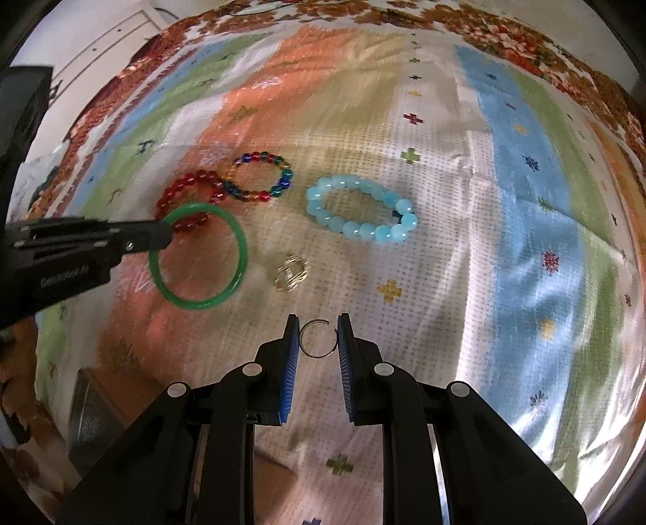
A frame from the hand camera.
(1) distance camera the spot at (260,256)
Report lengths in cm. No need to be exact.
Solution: 17 centimeters
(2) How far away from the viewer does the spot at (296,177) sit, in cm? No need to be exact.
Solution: 20 centimeters
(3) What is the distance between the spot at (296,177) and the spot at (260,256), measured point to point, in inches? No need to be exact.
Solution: 3 inches
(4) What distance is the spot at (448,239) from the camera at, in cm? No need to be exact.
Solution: 16 centimeters
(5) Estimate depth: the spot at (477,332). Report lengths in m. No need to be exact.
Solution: 0.14 meters
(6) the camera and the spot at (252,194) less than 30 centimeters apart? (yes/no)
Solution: yes
